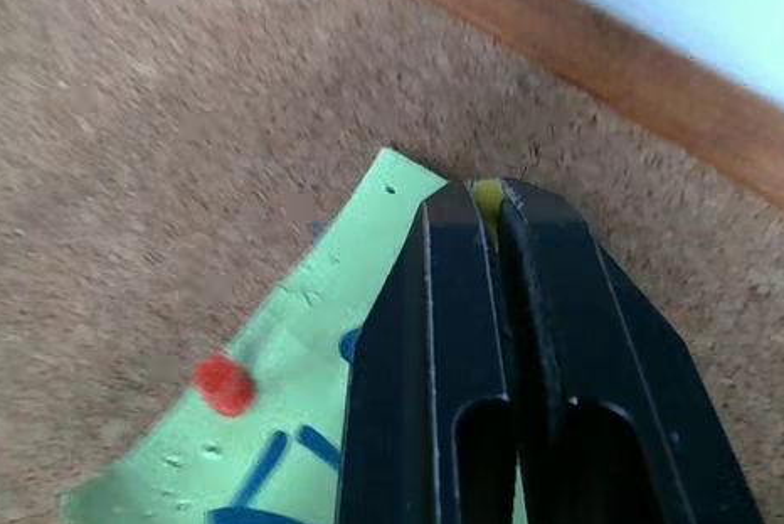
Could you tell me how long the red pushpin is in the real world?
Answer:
11 millimeters
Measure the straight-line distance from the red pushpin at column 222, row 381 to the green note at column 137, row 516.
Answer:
22 millimeters
